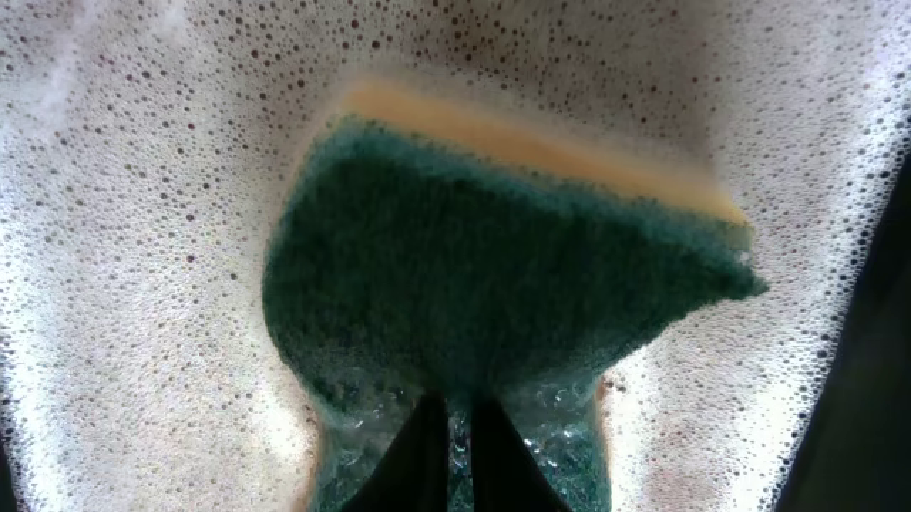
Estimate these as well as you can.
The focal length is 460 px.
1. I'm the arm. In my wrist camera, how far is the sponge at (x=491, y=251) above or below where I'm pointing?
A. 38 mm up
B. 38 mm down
A. 38 mm up
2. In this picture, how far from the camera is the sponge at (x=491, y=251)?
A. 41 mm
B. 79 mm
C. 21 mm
B. 79 mm
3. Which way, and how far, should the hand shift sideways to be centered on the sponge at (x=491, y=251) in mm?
7 mm right
